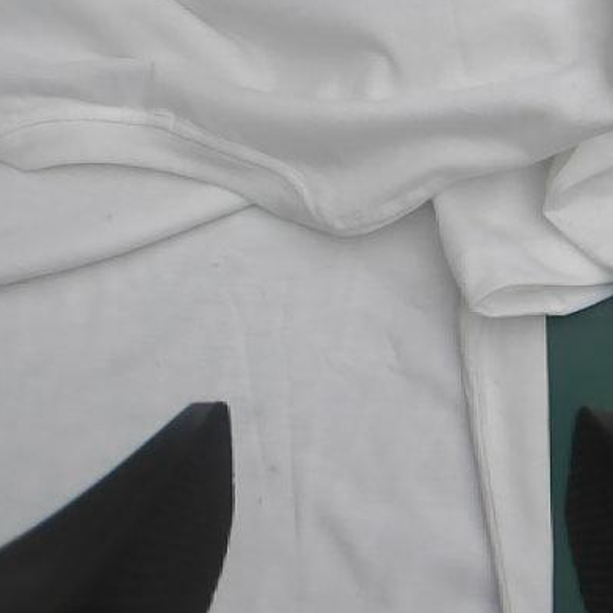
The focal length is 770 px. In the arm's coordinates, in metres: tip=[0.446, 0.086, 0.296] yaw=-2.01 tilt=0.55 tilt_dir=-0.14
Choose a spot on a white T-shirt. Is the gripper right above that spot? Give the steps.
White T-shirt: at (308, 199)
Where the gripper would land: (480, 413)
Error right in the image ≈ -0.073 m
Error up in the image ≈ 0.090 m
Image right, in the arm's axes = (cos(yaw), sin(yaw)) = (cos(-2.01), sin(-2.01)) = (-0.425, -0.905)
Image up, in the arm's axes = (-sin(yaw), cos(yaw)) = (0.905, -0.425)
Move = error right * image right + error up * image up = -0.073 * (-0.425, -0.905) + 0.090 * (0.905, -0.425) = (0.112, 0.028) m
New position = tip + move = (0.446, 0.086) + (0.112, 0.028) = (0.558, 0.114) m
Length of the move = sqrt(0.112^2 + 0.028^2) = 0.115 m
Lined up (within 0.02 m)? 0.115 >= 0.02, so no
